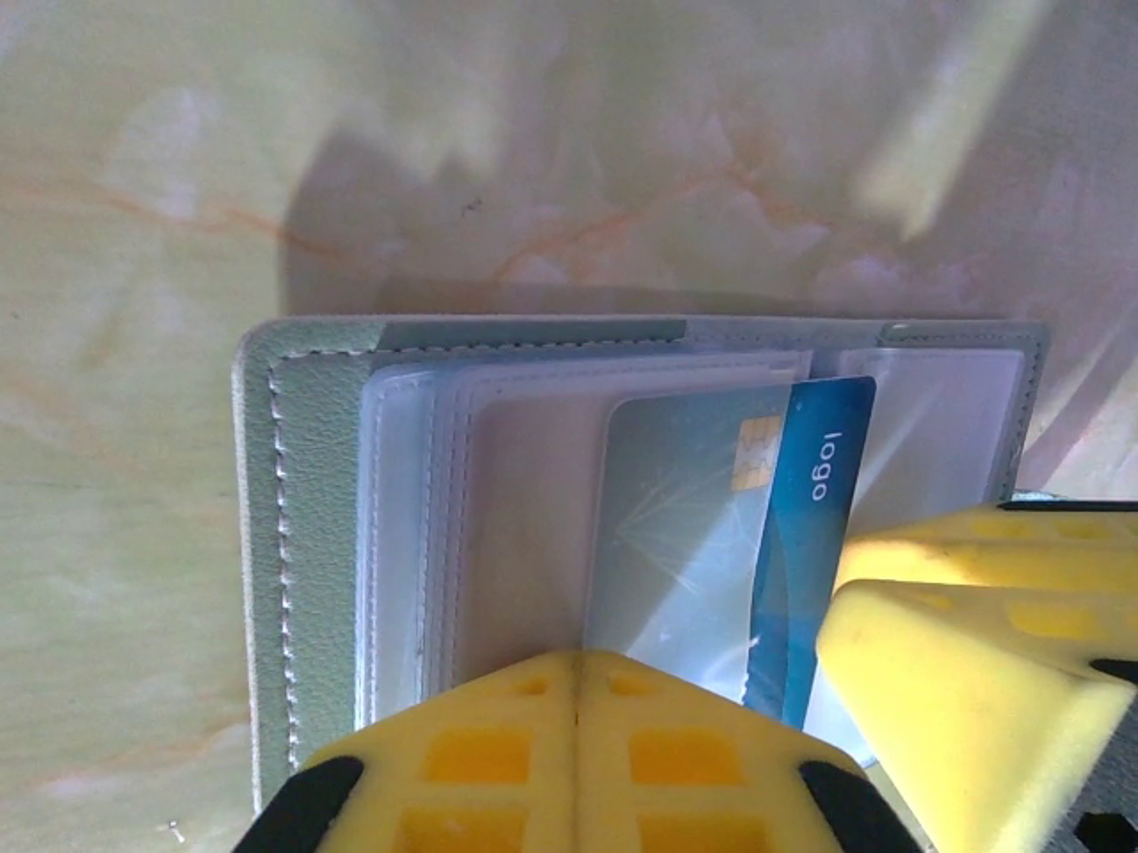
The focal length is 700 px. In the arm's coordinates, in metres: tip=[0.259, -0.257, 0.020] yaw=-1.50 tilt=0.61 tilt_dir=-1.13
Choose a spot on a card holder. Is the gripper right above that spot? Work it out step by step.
Card holder: at (312, 534)
Spot straight below the gripper: (577, 644)
Error right in the picture: about -0.032 m
Error up in the picture: about 0.023 m
Picture right, in the arm's axes = (cos(yaw), sin(yaw)) = (cos(-1.50), sin(-1.50)) = (0.071, -0.997)
Picture up, in the arm's axes = (-sin(yaw), cos(yaw)) = (0.997, 0.071)
Move = error right * picture right + error up * picture up = -0.032 * (0.071, -0.997) + 0.023 * (0.997, 0.071) = (0.021, 0.034) m
New position = tip + move = (0.259, -0.257) + (0.021, 0.034) = (0.280, -0.223) m
Distance to move = sqrt(0.021^2 + 0.034^2) = 0.040 m
Lined up (within 0.02 m)? 0.040 >= 0.02, so no
